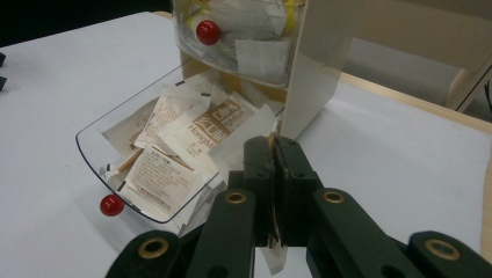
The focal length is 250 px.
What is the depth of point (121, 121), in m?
0.23
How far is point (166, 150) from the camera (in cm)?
21.0
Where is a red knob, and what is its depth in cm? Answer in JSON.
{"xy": [207, 28], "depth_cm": 17.9}
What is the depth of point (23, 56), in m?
0.42
